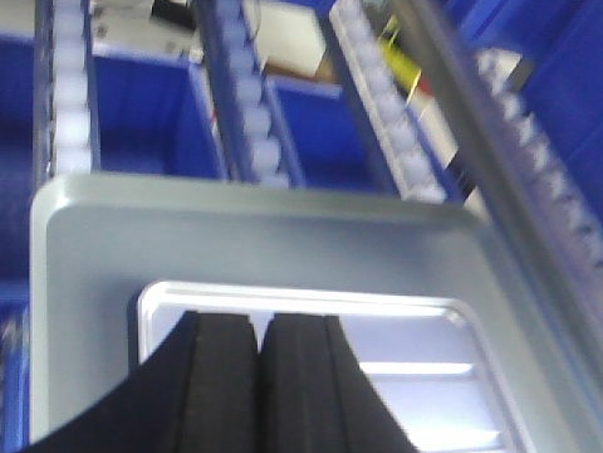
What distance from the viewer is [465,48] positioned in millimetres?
631

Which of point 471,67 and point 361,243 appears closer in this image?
point 361,243

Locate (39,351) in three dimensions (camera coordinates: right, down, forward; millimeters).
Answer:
(-120, 58, 279)

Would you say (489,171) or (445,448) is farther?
(489,171)

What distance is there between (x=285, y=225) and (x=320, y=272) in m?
0.040

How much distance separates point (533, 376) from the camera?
1.409 ft

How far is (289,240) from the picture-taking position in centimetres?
41.6

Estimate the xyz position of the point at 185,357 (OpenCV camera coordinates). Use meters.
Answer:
(-0.017, 0.020, 0.092)

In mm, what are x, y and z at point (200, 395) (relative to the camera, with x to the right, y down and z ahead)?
(-14, 23, 84)

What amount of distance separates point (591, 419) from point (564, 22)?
0.385 metres

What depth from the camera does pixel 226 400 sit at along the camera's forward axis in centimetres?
8.4

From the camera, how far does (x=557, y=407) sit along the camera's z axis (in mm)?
420

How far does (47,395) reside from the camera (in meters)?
0.269

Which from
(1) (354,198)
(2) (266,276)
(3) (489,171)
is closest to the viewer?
(2) (266,276)

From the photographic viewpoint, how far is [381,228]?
459mm

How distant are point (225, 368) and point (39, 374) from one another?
214mm

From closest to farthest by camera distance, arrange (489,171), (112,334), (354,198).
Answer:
(112,334) → (354,198) → (489,171)

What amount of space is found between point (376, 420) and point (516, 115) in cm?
56.6

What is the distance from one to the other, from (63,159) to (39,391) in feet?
0.599

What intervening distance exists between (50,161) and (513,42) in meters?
0.473

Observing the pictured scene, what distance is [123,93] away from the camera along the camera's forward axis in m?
1.104

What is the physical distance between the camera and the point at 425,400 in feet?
1.241
